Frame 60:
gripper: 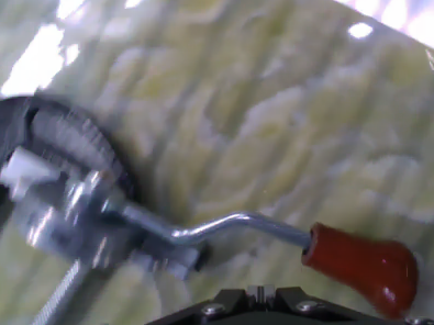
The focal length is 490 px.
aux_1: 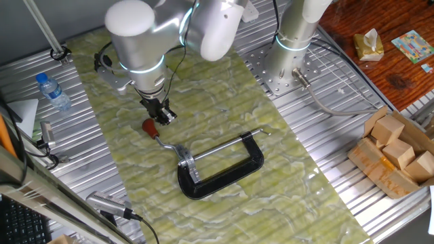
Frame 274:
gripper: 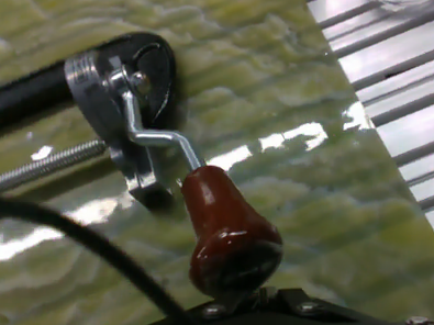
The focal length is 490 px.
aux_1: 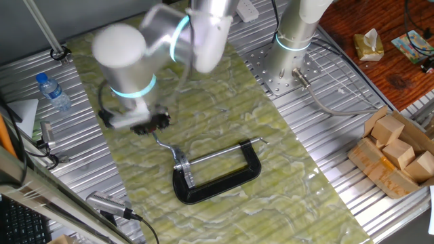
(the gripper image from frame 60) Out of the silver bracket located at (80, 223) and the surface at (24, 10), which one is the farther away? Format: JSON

{"result": "surface at (24, 10)"}

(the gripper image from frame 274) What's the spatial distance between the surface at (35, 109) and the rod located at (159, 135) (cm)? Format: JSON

{"result_cm": 18.3}

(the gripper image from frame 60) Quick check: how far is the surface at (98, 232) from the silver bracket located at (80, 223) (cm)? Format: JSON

{"result_cm": 1.1}

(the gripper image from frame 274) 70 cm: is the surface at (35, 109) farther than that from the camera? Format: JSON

{"result": false}

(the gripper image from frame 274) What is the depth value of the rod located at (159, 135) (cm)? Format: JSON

{"result_cm": 35.1}

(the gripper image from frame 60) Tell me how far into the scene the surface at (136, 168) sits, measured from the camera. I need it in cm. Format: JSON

{"result_cm": 37.6}

